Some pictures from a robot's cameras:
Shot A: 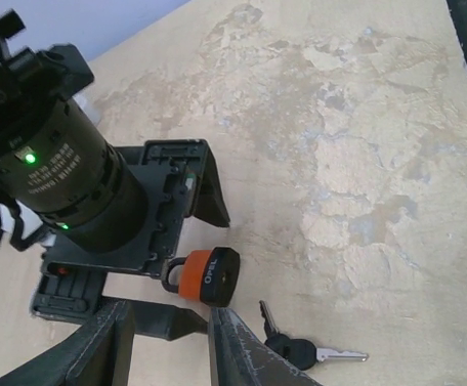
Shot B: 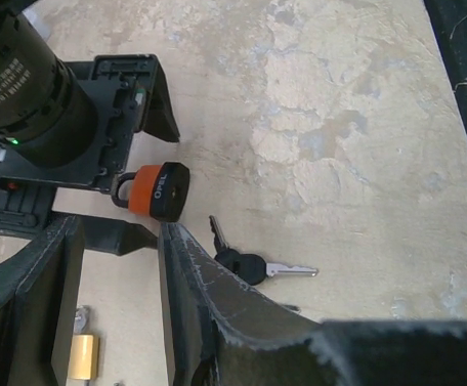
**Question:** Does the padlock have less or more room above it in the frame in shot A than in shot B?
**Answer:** More

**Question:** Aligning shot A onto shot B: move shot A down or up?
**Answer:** Up

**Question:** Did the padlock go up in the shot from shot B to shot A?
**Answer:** No

